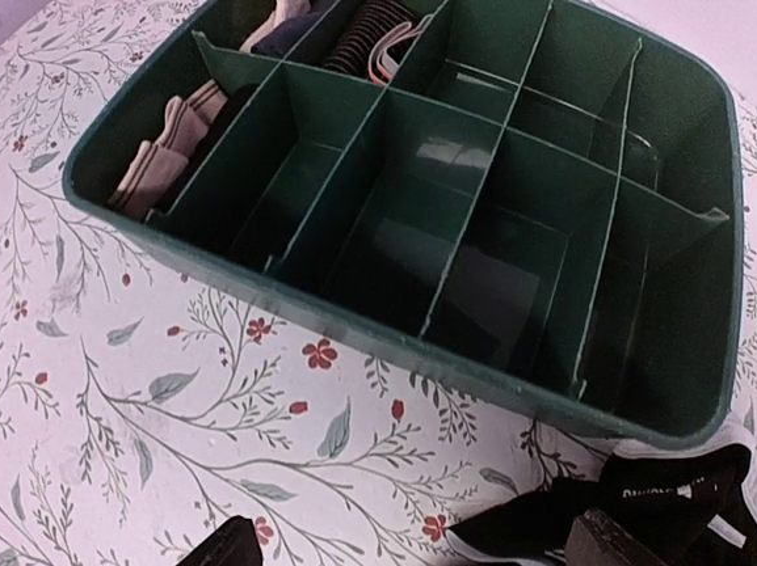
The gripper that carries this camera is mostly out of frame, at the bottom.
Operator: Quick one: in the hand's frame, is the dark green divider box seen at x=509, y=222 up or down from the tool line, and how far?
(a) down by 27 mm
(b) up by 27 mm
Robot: b
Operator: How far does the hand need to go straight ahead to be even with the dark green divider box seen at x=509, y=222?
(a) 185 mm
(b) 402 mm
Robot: a
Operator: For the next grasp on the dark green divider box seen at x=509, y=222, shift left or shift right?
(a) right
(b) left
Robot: a
